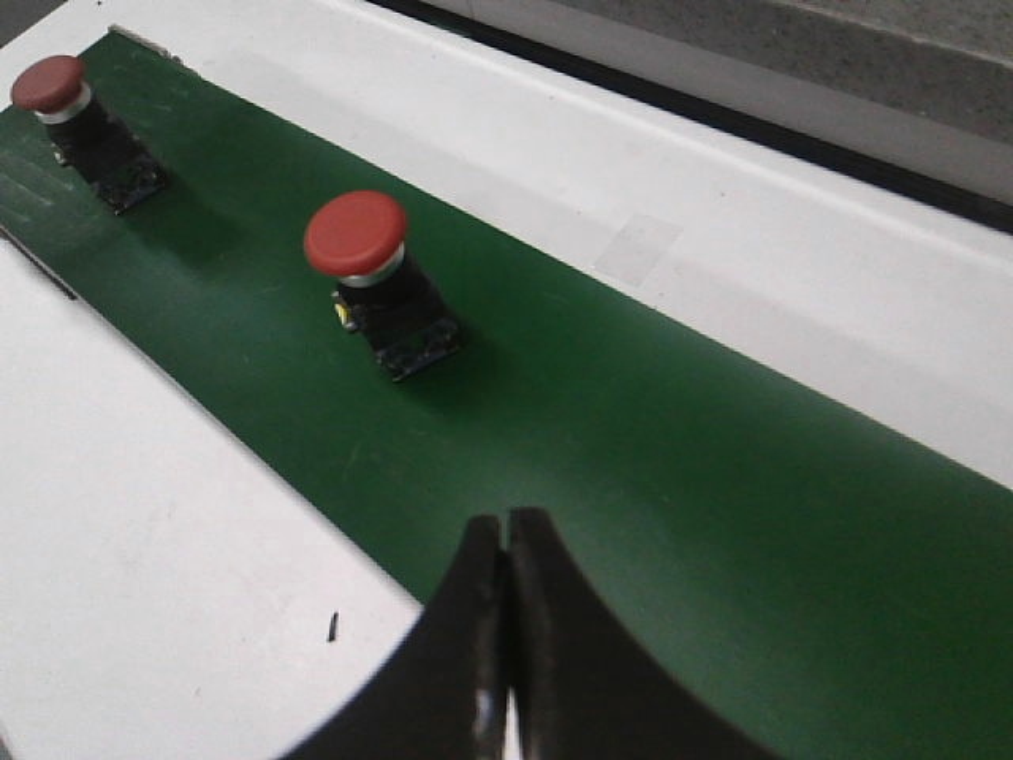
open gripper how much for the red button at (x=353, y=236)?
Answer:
0.036 metres
